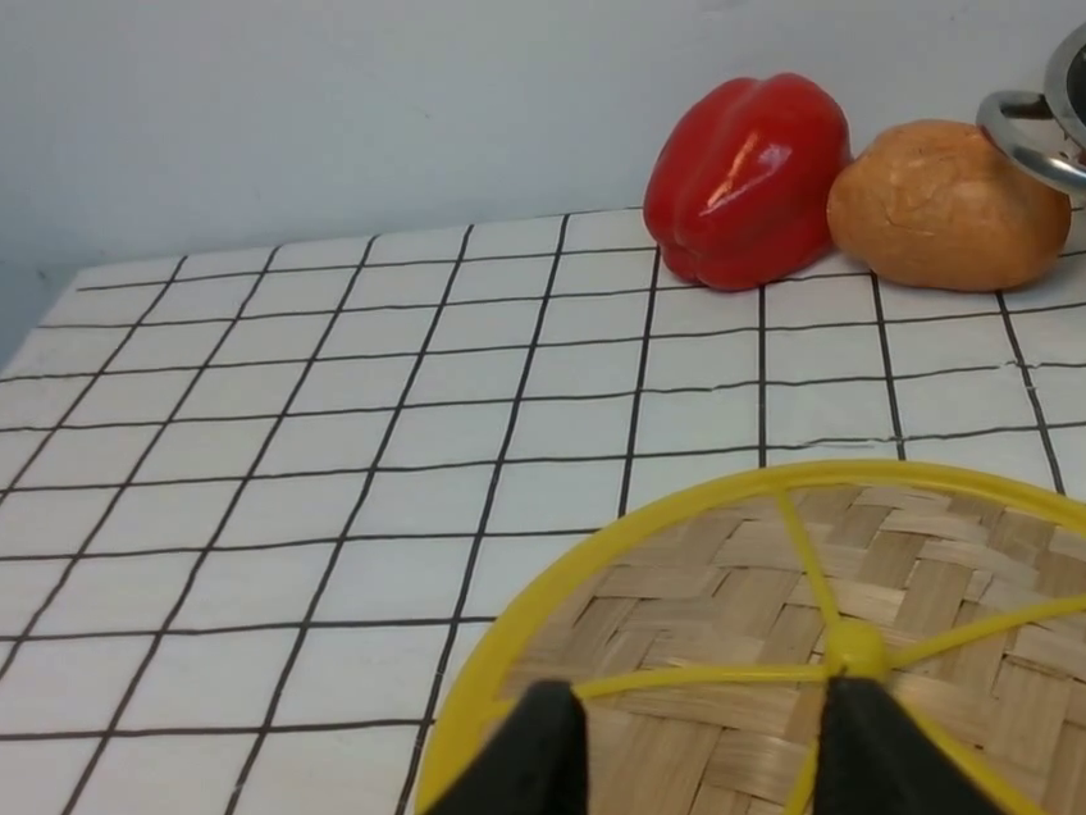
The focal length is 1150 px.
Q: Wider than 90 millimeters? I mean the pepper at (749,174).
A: no
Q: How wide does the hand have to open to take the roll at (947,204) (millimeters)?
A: 60
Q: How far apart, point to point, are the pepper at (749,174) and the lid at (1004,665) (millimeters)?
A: 240
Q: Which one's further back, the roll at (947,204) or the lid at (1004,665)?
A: roll
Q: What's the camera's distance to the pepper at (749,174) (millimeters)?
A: 442
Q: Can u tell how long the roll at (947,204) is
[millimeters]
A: 90
